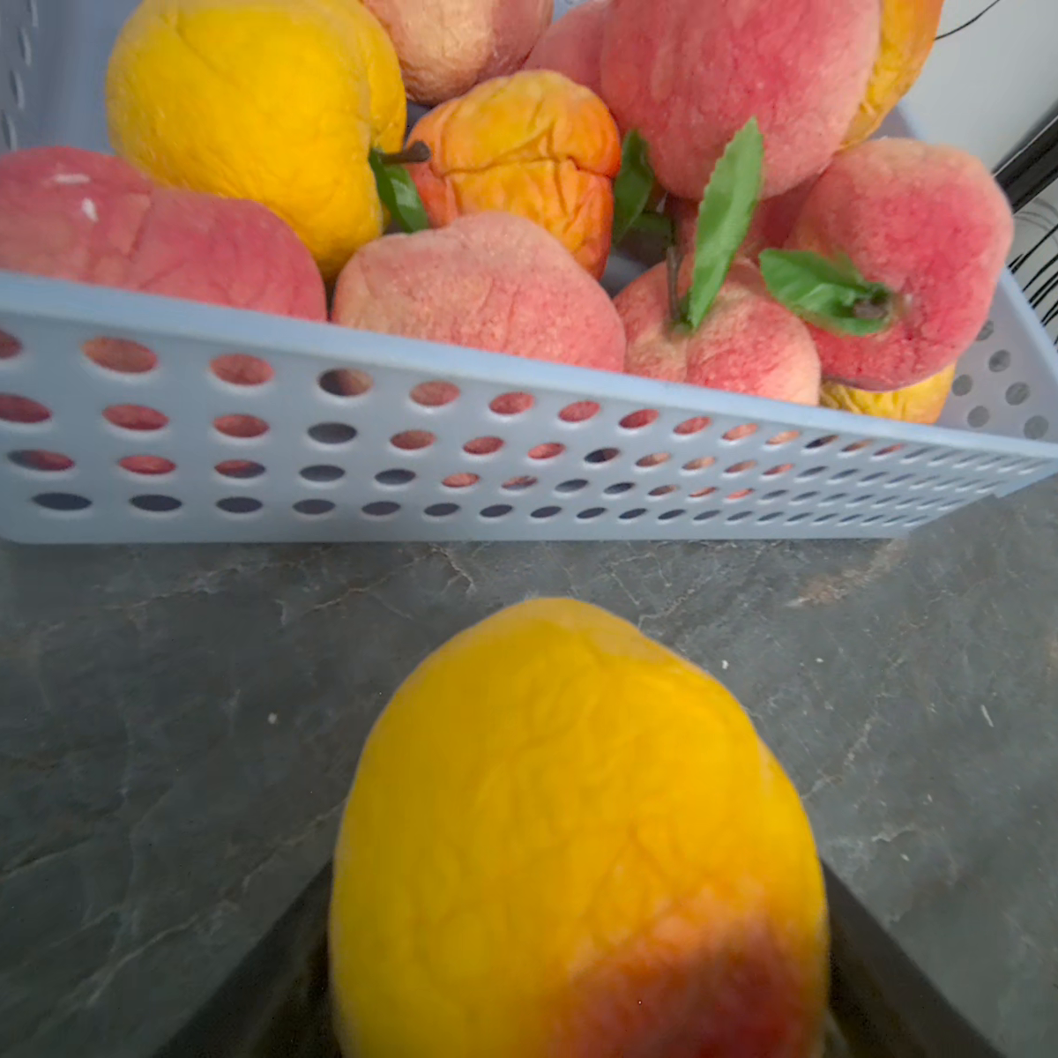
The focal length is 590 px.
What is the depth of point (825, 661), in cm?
22.5
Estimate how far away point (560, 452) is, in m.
0.128
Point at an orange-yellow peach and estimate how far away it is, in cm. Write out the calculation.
Position in the image: (524, 145)
Edges: (417, 124), (613, 185)
Apparent size = √((613 − 417)² + (185 − 124)²) = 205 px
True size ≈ 5.8 cm
Distance from the camera = focal length × true size / apparent size = 590 × 5.8 / 205 = 16.7 cm
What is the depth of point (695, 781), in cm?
6.5
